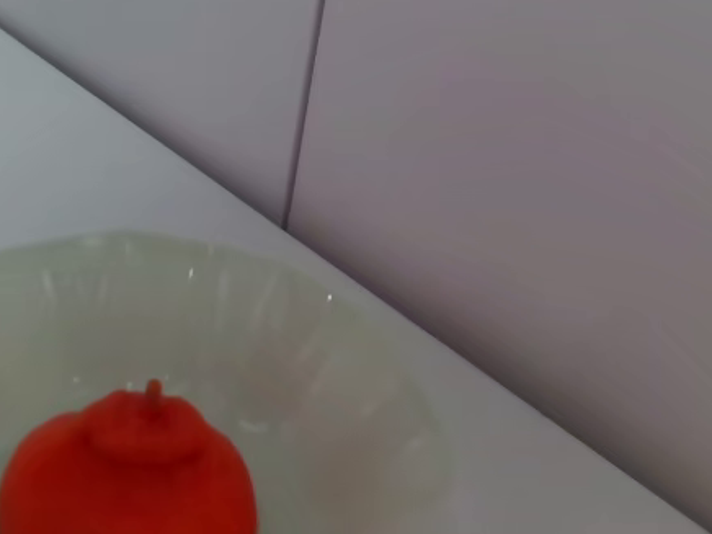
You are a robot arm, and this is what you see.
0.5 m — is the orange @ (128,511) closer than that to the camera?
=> yes
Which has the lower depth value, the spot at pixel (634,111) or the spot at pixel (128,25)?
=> spot at pixel (634,111)
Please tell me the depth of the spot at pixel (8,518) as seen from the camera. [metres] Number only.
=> 0.32
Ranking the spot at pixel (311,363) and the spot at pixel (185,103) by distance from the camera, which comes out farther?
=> spot at pixel (185,103)
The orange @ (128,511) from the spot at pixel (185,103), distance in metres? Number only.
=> 0.31
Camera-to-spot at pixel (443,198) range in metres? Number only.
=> 0.46
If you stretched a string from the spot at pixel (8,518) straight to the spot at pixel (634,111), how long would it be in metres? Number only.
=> 0.27
